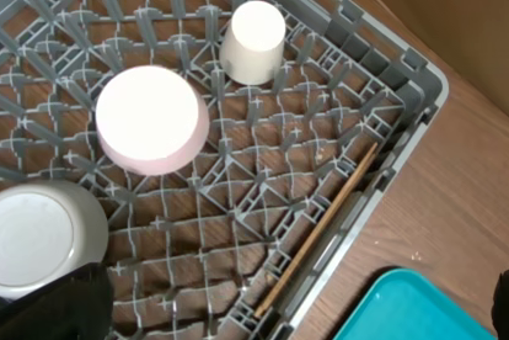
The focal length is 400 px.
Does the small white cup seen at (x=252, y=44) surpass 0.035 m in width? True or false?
true
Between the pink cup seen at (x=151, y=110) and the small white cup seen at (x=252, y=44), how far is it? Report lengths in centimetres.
12.2
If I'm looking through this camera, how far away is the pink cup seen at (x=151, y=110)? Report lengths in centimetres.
40.1
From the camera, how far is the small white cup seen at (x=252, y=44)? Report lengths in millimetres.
418
